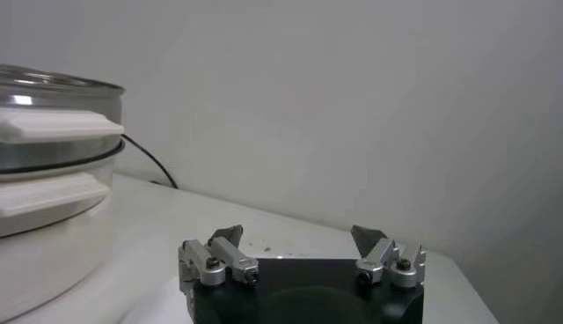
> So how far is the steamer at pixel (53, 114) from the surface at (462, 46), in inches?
23.1 inches
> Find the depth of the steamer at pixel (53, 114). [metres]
0.233 metres
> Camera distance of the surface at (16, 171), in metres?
0.230 metres
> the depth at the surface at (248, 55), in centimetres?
58.2 centimetres
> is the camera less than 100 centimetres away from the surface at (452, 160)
yes
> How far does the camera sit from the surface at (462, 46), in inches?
19.6 inches
